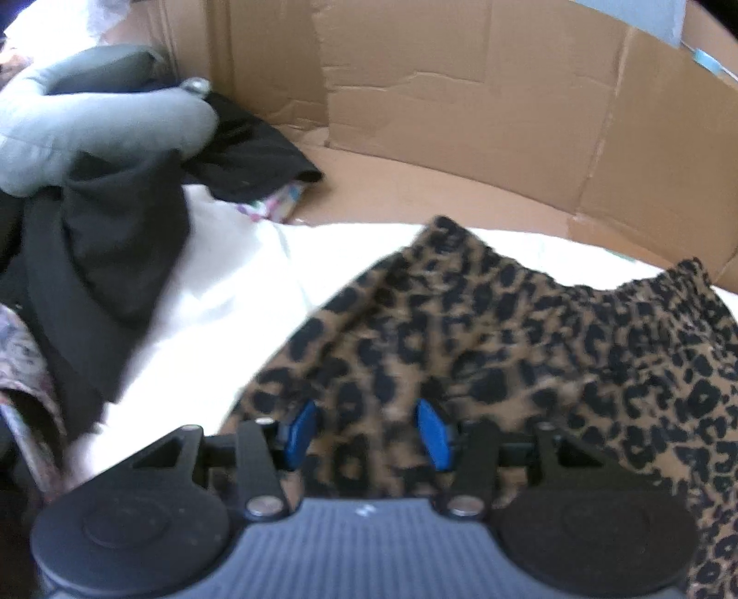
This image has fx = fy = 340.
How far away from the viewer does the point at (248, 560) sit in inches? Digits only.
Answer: 1.8
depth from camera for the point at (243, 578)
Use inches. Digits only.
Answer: 1.6
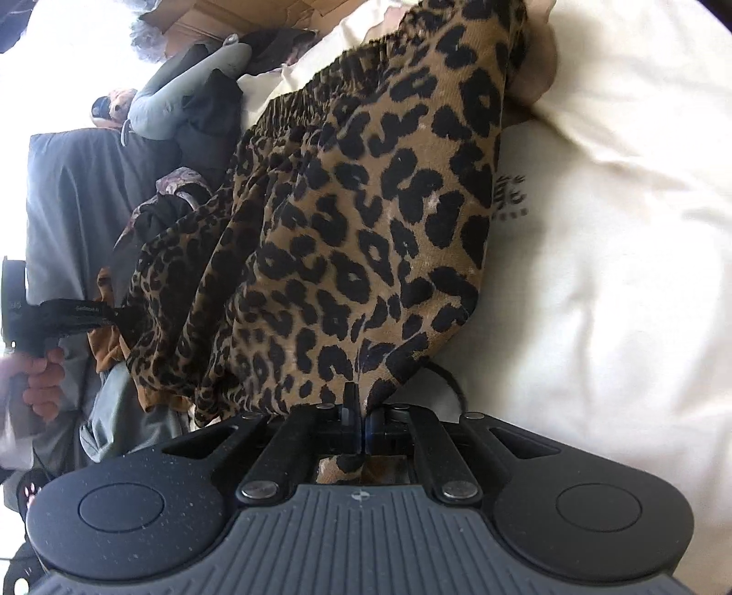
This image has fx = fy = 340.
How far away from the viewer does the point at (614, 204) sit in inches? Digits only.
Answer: 3.6
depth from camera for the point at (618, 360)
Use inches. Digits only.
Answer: 3.4
